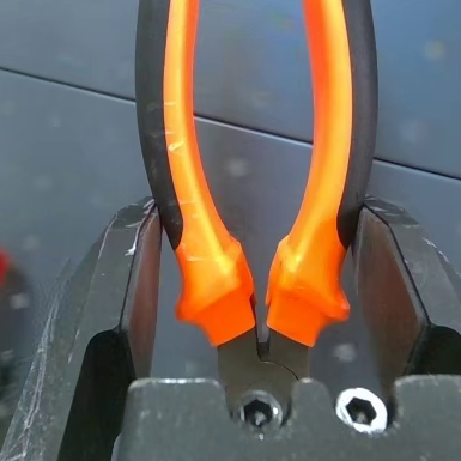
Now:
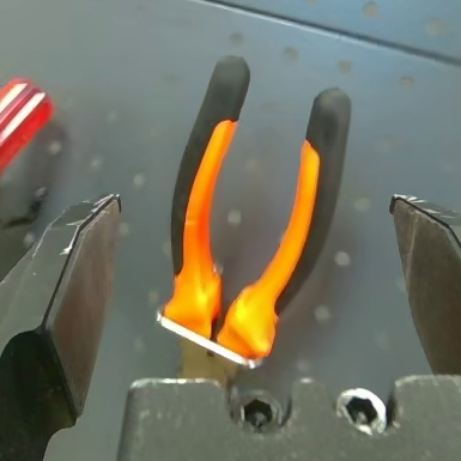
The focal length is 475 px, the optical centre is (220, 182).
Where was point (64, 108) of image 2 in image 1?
[23, 250]
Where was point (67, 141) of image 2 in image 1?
[32, 288]
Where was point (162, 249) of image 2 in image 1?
hidden
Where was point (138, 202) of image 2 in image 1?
hidden
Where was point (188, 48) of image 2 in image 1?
hidden
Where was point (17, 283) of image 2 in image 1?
on the gripper
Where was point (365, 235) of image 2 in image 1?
hidden
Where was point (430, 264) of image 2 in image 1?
on the gripper
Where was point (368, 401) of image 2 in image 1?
on the gripper
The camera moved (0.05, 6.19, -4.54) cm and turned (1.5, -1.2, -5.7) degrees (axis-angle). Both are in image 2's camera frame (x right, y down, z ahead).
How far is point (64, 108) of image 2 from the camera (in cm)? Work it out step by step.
In image 1: (23, 250)
Lens distortion: small
Corrected for the turn = (23, 250) rotated by (-1.5, 1.2, 5.7) degrees = (28, 243)
Disparity in y = 243 - 108 = 135 px
Pixels from centre = 243 - 182 = 61 px
Depth = (focal length * move down - pixels from centre * move ahead) / disparity = (475 * 6.19 - 61 * (-4.54)) / 135 = (2940.25 - (-276.94)) / 135 = 3217.19 / 135 = 23.8 cm
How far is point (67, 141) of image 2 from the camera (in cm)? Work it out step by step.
In image 1: (32, 288)
Lens distortion: small
Corrected for the turn = (32, 288) rotated by (-1.5, 1.2, 5.7) degrees = (32, 281)
Disparity in y = 281 - 141 = 140 px
Pixels from centre = 281 - 182 = 99 px
Depth = (focal length * move down - pixels from centre * move ahead) / disparity = (475 * 6.19 - 99 * (-4.54)) / 140 = (2940.25 - (-449.46)) / 140 = 3389.71 / 140 = 24.2 cm
